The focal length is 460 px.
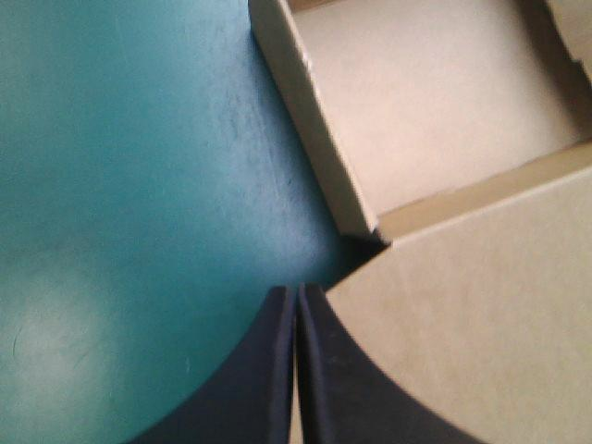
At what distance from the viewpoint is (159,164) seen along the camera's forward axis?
337mm

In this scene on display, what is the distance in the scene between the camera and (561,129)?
365 millimetres

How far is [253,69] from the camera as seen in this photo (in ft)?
1.158

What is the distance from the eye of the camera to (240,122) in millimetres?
347

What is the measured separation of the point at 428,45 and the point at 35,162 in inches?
12.15

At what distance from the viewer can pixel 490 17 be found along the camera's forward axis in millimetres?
374

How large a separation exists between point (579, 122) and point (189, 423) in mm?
399

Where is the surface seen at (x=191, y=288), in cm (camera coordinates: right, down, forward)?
(-7.2, 6.4, 32.7)

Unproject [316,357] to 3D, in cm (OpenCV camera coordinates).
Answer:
(0.4, 2.8, 8.2)

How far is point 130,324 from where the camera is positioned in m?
0.320

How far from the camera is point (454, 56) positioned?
0.366m

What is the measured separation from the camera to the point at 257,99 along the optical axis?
0.350 m

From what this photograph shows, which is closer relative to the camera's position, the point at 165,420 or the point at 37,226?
the point at 165,420

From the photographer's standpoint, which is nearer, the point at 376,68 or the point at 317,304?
the point at 317,304

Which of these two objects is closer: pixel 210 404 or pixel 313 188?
pixel 210 404

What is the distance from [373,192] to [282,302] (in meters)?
0.253

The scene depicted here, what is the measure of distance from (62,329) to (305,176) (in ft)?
0.659

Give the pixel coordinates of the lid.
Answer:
(481, 323)
